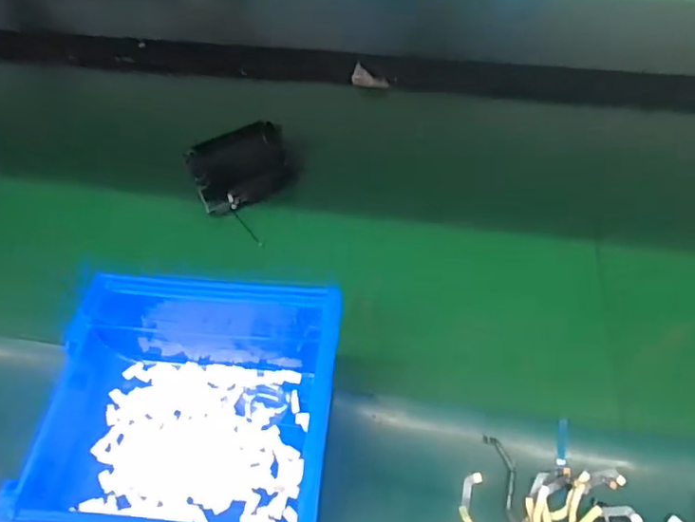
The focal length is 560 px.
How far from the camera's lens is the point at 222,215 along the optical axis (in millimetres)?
404

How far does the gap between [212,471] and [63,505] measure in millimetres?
67

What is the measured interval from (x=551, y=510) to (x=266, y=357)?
15.8 centimetres

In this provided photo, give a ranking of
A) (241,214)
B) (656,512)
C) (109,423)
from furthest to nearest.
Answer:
1. (241,214)
2. (109,423)
3. (656,512)

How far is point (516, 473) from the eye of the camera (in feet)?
0.909

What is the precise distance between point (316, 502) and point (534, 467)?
0.347ft

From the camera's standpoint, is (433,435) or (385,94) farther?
(385,94)

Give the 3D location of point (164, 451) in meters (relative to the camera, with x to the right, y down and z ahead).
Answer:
(-0.091, 0.094, 0.284)

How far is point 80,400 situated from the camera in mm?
282

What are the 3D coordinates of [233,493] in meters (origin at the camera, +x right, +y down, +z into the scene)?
(-0.054, 0.110, 0.272)

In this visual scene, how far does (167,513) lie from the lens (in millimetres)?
268

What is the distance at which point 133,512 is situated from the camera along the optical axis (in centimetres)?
27.0

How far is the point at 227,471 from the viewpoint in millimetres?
277

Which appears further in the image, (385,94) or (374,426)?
(385,94)

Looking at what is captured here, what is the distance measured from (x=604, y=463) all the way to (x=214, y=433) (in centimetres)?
19.1

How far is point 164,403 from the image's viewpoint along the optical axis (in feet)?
0.981

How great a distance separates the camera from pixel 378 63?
50.1 cm

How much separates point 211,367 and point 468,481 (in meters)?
0.144

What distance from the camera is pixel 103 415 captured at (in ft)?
0.954

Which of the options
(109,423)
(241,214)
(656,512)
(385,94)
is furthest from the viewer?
(385,94)

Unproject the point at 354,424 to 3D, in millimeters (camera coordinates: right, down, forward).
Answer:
(3, 82, 289)

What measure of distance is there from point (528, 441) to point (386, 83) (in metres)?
0.334

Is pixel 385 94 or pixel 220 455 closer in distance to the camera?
pixel 220 455
